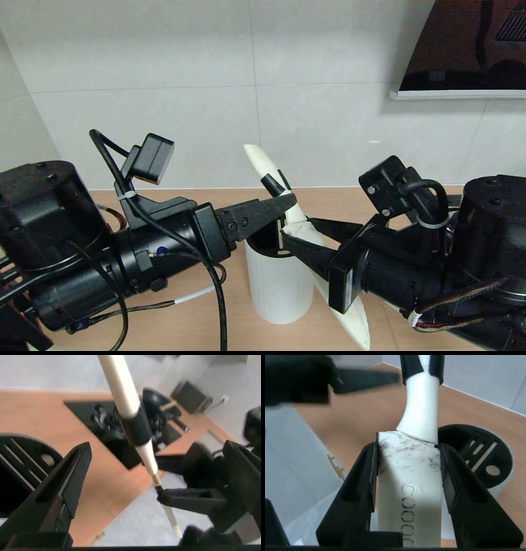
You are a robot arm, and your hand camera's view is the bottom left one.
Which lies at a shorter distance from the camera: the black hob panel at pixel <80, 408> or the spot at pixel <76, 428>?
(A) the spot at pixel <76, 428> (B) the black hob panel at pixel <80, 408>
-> (A) the spot at pixel <76, 428>
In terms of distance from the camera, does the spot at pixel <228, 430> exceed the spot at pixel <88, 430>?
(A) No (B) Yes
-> (B) Yes
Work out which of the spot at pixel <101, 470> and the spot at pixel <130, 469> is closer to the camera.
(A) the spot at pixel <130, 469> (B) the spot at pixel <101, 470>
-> (B) the spot at pixel <101, 470>
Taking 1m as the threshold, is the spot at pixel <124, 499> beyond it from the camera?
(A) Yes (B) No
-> (B) No
